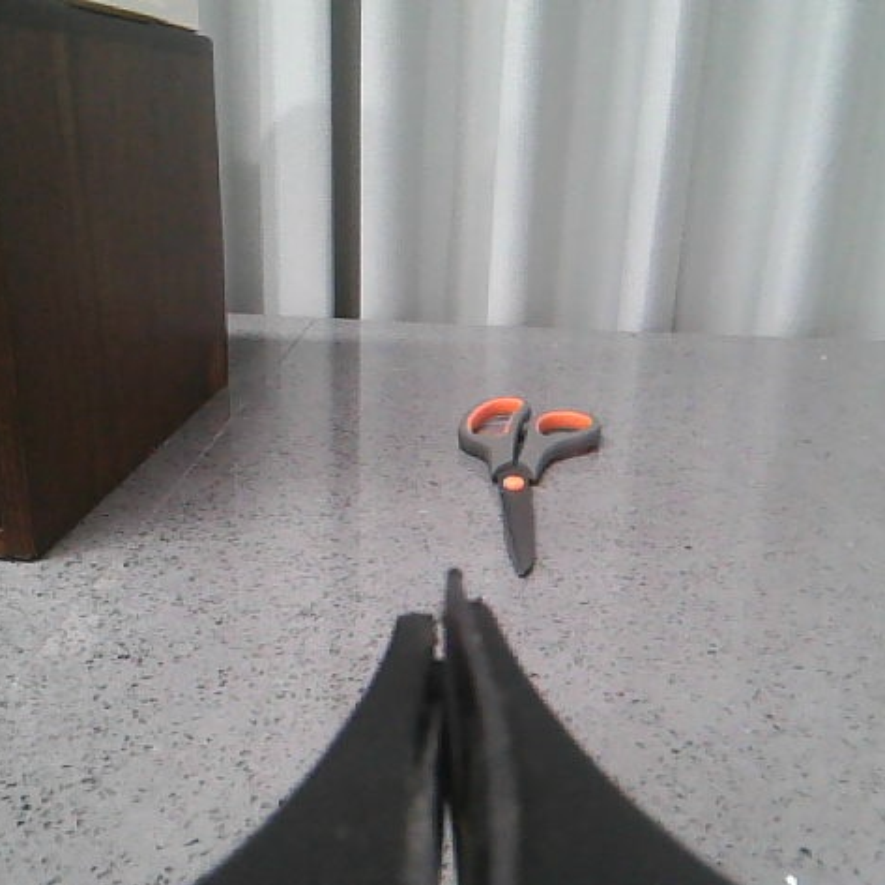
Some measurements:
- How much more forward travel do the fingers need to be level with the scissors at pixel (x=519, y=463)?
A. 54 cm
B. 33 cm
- B
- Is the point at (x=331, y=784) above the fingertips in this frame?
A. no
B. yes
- A
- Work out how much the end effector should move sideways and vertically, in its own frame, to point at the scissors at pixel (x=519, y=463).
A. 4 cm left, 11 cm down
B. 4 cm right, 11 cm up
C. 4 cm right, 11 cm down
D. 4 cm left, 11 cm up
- C
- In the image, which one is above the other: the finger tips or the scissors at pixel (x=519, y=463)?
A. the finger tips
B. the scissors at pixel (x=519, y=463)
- B
